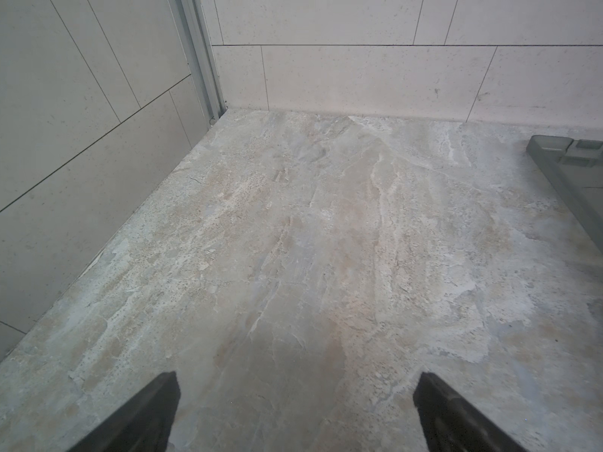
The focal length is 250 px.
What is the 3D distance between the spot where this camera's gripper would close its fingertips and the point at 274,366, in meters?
0.074

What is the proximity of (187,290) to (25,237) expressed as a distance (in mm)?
146

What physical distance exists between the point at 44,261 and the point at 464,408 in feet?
1.027

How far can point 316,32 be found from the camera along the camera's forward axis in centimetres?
35.6

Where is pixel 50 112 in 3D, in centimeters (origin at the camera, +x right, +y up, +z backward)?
(-22.1, 9.4, -22.3)

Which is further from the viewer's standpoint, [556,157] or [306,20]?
[306,20]

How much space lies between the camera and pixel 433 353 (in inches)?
6.23

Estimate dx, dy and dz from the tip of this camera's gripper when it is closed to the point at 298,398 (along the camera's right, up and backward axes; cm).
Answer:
(-0.1, -4.2, -5.3)

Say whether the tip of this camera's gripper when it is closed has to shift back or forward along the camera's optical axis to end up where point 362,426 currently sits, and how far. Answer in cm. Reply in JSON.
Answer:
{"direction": "forward", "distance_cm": 4.3}

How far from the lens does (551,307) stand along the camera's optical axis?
0.570 ft

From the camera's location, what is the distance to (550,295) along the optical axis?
7.05 inches

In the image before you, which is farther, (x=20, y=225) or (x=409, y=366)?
(x=20, y=225)

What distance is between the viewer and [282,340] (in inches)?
6.64

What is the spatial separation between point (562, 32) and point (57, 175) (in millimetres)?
551

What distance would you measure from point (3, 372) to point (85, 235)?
12.4cm

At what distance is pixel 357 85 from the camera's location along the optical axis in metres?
0.383

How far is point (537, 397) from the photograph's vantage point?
14.0cm

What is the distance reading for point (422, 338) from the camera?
0.541 ft

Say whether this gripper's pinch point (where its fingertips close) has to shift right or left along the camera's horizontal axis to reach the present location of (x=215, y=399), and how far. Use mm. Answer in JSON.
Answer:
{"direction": "left", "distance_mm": 51}

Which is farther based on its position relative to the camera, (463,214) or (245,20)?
(245,20)

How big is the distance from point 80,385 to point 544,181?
1.384ft

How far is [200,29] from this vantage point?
38.7 cm

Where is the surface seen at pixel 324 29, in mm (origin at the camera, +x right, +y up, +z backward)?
(30, 248, -352)

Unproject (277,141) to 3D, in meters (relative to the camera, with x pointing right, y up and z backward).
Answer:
(-0.032, 0.104, -0.342)

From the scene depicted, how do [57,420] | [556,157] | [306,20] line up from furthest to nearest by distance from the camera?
[306,20] → [556,157] → [57,420]

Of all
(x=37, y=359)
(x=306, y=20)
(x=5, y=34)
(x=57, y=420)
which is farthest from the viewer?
(x=306, y=20)

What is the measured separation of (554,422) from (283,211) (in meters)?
0.224
